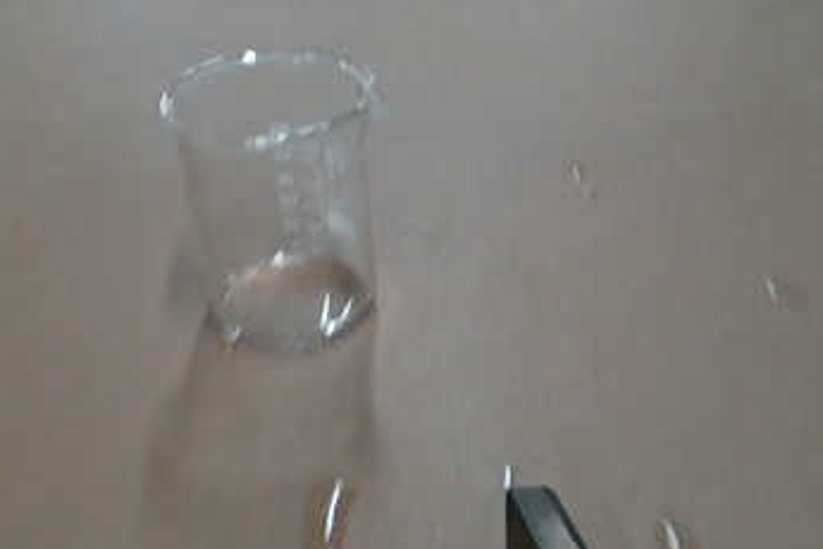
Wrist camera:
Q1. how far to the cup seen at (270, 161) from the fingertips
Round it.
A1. I'd put it at 8 centimeters.

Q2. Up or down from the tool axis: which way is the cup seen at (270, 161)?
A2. Move the gripper up.

